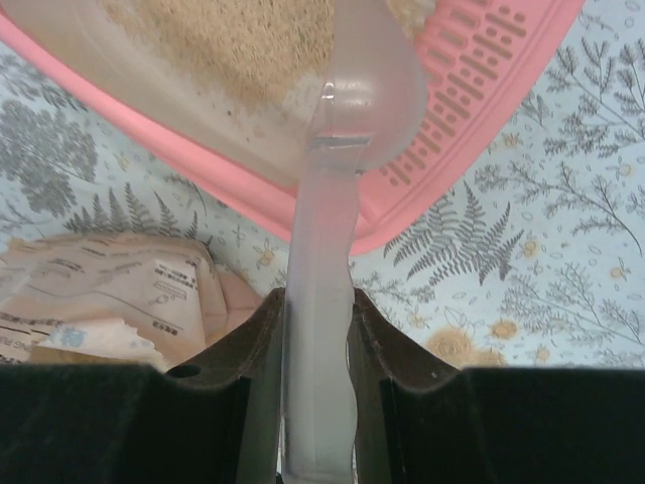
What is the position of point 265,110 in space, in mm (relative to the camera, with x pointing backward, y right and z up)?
(-347, -50, 119)

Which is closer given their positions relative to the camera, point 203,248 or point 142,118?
point 142,118

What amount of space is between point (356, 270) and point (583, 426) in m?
0.35

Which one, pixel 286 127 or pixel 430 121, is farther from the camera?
pixel 286 127

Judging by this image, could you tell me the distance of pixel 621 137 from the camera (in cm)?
31.7

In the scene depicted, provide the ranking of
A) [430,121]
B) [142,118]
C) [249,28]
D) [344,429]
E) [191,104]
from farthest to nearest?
[191,104], [249,28], [430,121], [142,118], [344,429]

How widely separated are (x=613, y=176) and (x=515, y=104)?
0.15 meters

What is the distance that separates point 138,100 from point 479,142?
296 millimetres

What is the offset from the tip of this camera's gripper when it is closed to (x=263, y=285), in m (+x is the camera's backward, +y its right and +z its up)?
(-0.243, -0.057, -0.020)

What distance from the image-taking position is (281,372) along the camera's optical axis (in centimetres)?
11.3

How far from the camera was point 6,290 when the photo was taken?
0.28 meters

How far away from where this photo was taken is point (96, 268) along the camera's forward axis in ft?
0.95

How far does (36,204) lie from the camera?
0.40m

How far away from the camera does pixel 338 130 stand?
0.463ft

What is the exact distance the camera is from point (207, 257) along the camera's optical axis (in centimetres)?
34.7

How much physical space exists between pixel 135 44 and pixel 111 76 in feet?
0.12

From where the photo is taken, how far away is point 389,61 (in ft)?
0.46

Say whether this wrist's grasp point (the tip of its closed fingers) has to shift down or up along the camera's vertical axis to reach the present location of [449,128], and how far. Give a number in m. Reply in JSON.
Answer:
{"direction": "up", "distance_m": 0.092}

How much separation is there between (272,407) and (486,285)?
0.32 metres

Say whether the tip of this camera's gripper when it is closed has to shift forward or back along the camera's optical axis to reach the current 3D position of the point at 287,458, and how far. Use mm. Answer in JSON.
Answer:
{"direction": "back", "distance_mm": 35}

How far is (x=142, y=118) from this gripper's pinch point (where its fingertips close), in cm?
15.6

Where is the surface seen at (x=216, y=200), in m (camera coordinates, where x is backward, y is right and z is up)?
(-0.375, -0.101, 0.044)

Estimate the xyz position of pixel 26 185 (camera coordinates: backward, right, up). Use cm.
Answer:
(-39.6, -30.0, 6.2)

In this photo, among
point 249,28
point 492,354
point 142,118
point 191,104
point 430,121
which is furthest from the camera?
point 492,354

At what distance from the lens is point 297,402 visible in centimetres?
11.7

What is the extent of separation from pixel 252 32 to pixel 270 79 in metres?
0.04
